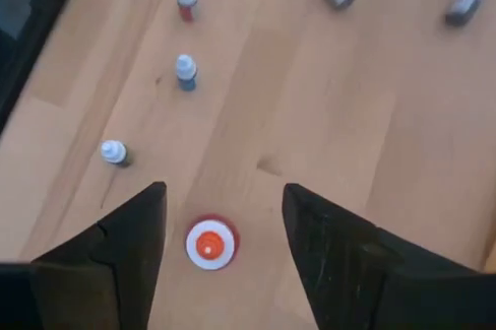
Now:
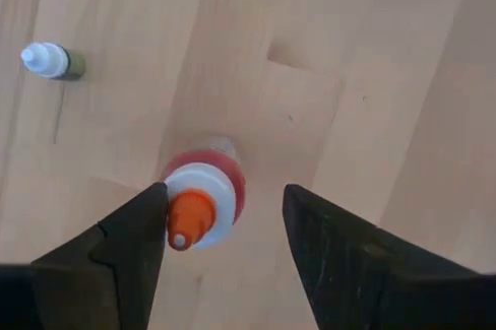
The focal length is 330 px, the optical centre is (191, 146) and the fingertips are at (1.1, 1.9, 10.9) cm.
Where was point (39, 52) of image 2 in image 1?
[112, 145]
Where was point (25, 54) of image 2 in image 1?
[105, 146]
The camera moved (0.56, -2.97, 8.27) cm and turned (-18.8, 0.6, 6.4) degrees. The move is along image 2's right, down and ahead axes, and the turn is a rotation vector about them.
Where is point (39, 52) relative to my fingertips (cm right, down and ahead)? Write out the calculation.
Match in image 1: (112, 145)
Lens distortion: small
Corrected for the turn = (112, 145) rotated by (18.8, -0.6, -6.4) degrees = (98, 42)
Parallax in x = 98 - 39 = 59 px
Pixels from centre = 98 - 191 = -93 px
Depth = (focal length * move right - pixels from centre * move ahead) / parallax = (330 * 0.56 - (-93) * 8.27) / 59 = (184.8 - (-769.11)) / 59 = 953.91 / 59 = 16.2 cm
Right of the camera ~ -7.6 cm
Down from the camera ~ -4.7 cm
From the fingertips = (right, down, depth) - fingertips = (-7.6, -4.7, 16.2) - (1.1, 1.9, 10.9) = (-8.7, -6.6, 5.3) cm
Between the fingers? no
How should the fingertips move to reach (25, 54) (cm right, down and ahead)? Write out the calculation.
Match in image 1: (105, 146)
Lens distortion: small
Corrected for the turn = (105, 146) rotated by (18.8, -0.6, -6.4) degrees = (91, 44)
Parallax in x = 91 - 25 = 66 px
Pixels from centre = 91 - 191 = -100 px
Depth = (focal length * move right - pixels from centre * move ahead) / parallax = (330 * 0.56 - (-100) * 8.27) / 66 = (184.8 - (-827)) / 66 = 1011.8 / 66 = 15.3 cm
Right of the camera = (x - centre x) * depth / focal length = (25 - 191) * 15.3 / 330 = -7.7 cm
Down from the camera = (y - centre y) * depth / focal length = (54 - 146) * 15.3 / 330 = -4.3 cm
From the fingertips = (right, down, depth) - fingertips = (-7.7, -4.3, 15.3) - (1.1, 1.9, 10.9) = (-8.8, -6.2, 4.4) cm
Between the fingers? no
